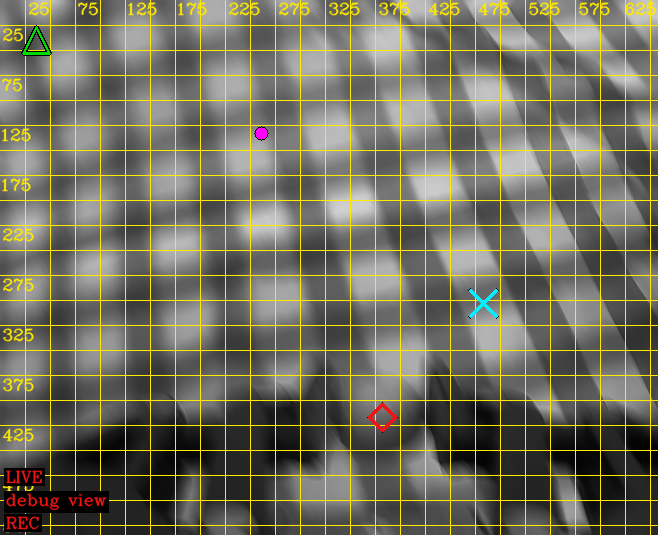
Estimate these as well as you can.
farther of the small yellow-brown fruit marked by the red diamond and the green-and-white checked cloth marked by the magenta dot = green-and-white checked cloth
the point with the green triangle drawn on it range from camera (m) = 0.306
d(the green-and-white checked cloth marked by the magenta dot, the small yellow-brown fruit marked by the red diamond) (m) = 0.277
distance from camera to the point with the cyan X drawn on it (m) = 0.298
